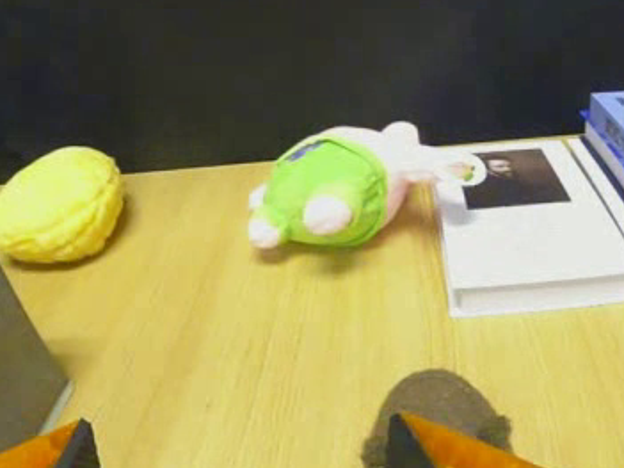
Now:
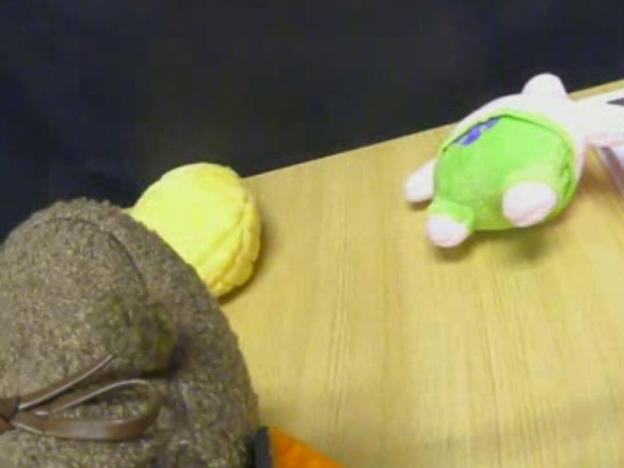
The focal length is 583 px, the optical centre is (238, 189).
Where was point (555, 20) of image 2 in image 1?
[449, 77]
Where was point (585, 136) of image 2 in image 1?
[400, 170]
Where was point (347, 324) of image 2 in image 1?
[157, 299]
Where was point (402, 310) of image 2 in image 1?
[211, 296]
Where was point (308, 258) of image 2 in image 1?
[154, 242]
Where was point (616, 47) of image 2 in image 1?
[499, 107]
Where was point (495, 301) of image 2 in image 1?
[290, 302]
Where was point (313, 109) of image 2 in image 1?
[206, 123]
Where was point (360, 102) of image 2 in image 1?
[248, 123]
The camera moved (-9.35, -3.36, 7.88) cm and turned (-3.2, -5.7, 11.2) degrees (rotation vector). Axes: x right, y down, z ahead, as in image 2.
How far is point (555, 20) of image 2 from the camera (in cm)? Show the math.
In image 1: (449, 77)
Lens distortion: too large to triangulate
Depth ~ 63.5 cm
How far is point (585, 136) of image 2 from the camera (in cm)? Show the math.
In image 1: (400, 170)
Lens distortion: too large to triangulate
Depth ~ 40.8 cm
